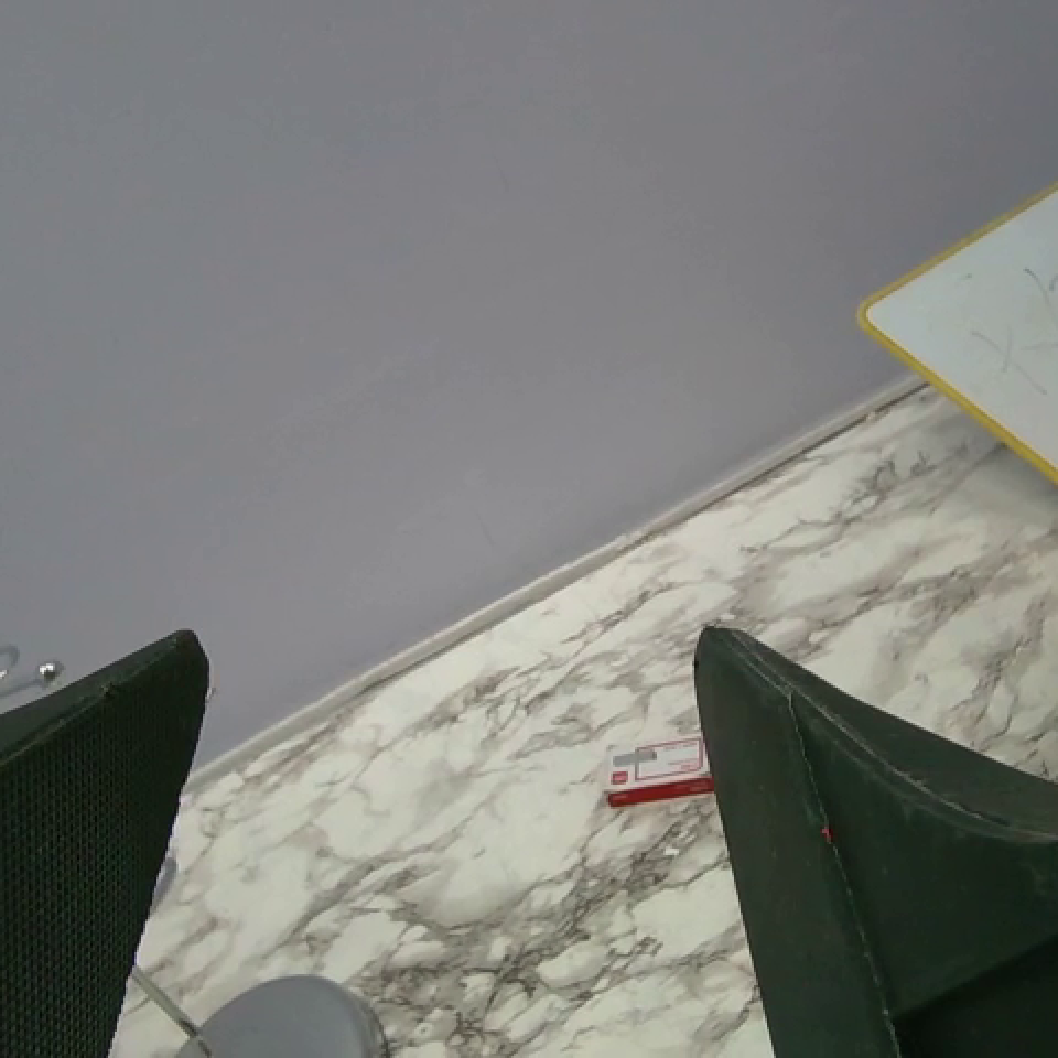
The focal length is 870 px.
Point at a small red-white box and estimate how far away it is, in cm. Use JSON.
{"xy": [657, 770], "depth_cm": 52.4}
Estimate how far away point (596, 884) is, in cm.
49.2
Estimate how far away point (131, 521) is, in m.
0.688
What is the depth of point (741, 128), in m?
0.694
